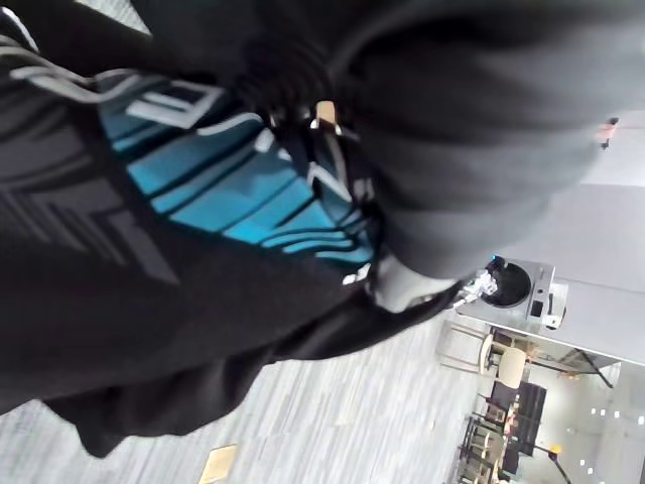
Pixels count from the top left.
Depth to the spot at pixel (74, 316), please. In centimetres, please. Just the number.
7.4

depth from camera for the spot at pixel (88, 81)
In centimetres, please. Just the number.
7.3

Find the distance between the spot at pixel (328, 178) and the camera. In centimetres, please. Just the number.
8.4

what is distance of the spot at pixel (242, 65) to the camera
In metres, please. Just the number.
0.087

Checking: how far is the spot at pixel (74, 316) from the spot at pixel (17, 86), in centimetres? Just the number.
5.3

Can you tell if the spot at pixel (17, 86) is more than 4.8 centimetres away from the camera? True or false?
True

